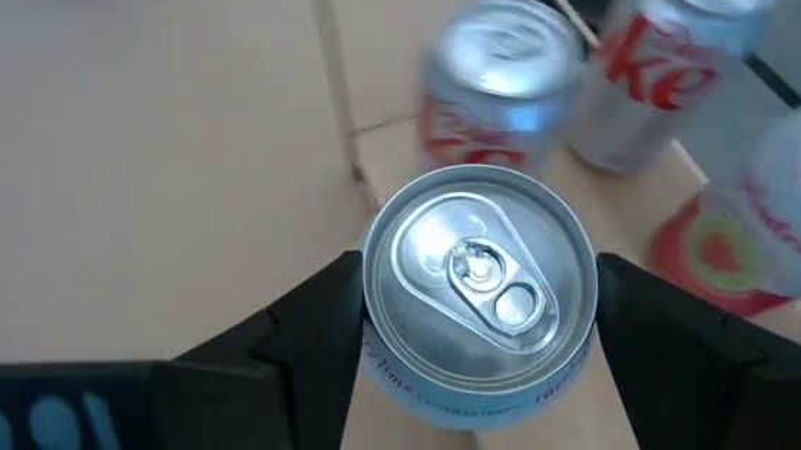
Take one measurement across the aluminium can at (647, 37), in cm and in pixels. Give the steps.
Physical span ≈ 6.2 cm
Endpoints: (612, 6), (708, 92)
Apparent span = √((708 − 612)² + (92 − 6)²) = 129 px
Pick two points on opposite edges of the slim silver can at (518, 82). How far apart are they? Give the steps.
Physical span ≈ 6.0 cm
Endpoints: (424, 78), (578, 86)
Apparent span = √((578 − 424)² + (86 − 78)²) = 154 px
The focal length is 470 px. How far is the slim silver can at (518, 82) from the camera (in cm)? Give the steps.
Distance from the camera = focal length × physical span / apparent span = 470 × 6.0 / 154 = 18.3 cm
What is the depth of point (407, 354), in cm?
9.9
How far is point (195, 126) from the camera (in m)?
0.33
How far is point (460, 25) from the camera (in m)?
0.18
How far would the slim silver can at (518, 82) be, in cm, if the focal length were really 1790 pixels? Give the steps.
Distance from the camera = focal length × physical span / apparent span = 1790 × 6.0 / 154 = 69.7 cm
